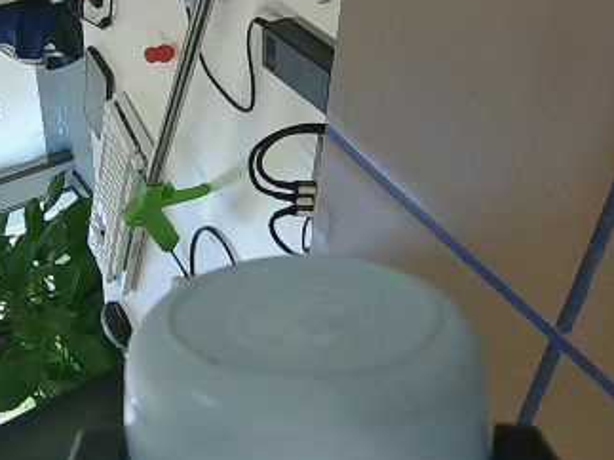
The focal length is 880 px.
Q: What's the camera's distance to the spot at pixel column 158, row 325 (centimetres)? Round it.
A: about 14 cm
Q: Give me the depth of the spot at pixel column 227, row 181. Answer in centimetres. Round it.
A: about 105 cm
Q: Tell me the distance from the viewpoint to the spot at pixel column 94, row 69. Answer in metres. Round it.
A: about 1.29 m
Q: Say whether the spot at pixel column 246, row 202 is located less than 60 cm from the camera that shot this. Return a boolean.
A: false
